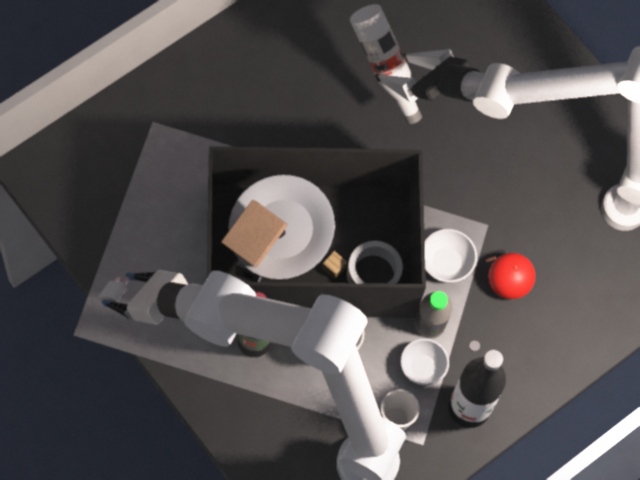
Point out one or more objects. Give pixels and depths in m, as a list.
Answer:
- block [334, 265]: 3.594 m

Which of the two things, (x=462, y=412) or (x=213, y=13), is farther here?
(x=213, y=13)

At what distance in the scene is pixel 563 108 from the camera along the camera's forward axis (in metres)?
3.770

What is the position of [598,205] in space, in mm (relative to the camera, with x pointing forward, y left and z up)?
(3705, -521, 65)

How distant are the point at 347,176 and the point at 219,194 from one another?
240 mm

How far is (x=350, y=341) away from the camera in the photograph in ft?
9.673

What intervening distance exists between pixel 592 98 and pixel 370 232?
0.514 metres

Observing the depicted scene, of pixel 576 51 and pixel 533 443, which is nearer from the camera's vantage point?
pixel 576 51

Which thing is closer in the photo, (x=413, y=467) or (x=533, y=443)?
(x=413, y=467)

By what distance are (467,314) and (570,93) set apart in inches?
21.11

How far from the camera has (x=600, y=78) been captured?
127.12 inches

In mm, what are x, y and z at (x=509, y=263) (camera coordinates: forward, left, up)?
(3573, -342, -42)

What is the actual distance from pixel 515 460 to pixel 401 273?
2.680 feet

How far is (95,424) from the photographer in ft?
13.786

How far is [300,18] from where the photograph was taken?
3.802 m

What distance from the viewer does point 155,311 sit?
10.487ft

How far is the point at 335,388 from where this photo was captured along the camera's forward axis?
308.5cm

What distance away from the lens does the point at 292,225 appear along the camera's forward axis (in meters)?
3.530
